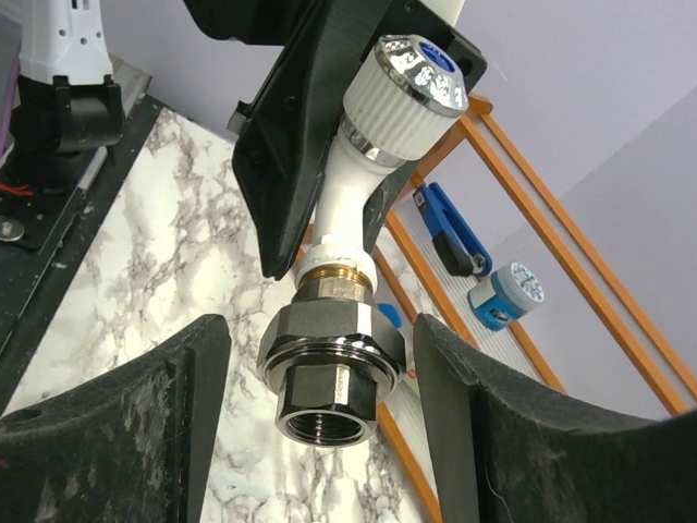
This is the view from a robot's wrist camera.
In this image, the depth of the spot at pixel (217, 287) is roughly 0.578 m.
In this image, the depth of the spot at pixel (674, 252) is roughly 0.714 m.
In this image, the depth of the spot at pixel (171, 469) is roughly 0.098 m.
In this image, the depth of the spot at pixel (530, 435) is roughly 0.059 m.
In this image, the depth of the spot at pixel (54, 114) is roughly 0.415 m.
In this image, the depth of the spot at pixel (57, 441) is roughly 0.059 m.
